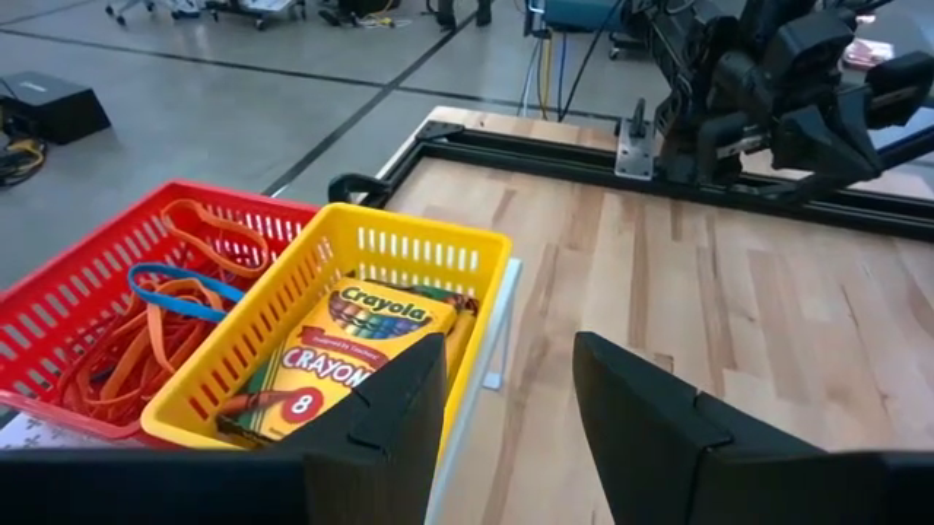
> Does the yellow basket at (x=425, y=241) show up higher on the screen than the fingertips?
Yes
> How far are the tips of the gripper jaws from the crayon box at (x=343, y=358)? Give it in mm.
About 136mm
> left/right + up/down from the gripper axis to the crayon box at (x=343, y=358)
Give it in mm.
71mm to the left, 61mm down
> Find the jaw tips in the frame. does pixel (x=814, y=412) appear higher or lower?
Lower
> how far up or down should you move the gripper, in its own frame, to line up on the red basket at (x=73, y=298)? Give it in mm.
44mm down
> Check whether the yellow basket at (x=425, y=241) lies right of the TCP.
No
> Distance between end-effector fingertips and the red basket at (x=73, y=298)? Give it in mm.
About 257mm
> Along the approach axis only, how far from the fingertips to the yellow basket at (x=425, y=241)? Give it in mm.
About 161mm
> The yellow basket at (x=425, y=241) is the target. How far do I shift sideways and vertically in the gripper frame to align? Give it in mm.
37mm to the left, 23mm down
